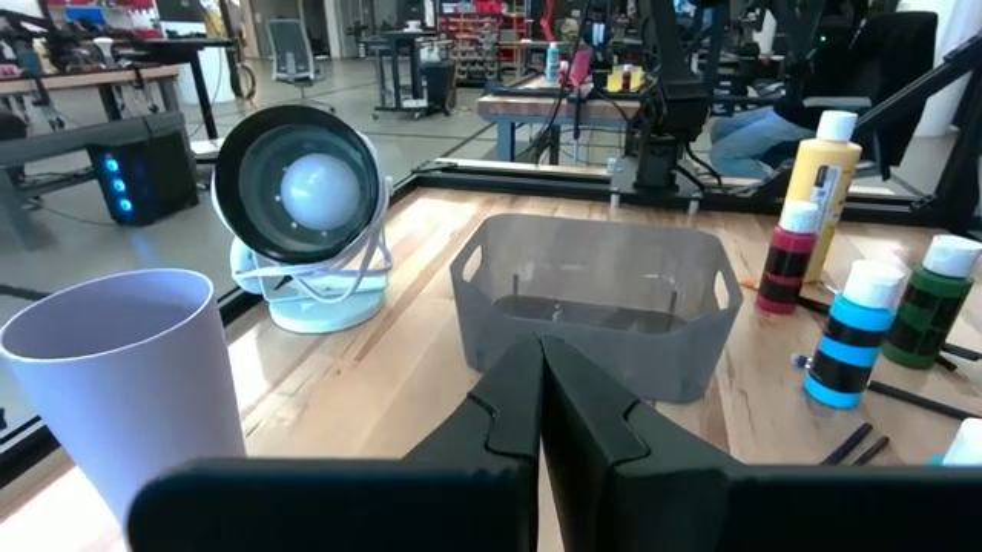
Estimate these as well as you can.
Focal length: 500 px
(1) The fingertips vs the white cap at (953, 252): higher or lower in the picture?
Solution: lower
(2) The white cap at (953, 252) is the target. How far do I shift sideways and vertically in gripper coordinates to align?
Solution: 308 mm to the right; 43 mm down
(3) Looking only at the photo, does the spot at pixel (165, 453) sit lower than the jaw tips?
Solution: yes
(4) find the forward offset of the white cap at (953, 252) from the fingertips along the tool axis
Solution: 232 mm
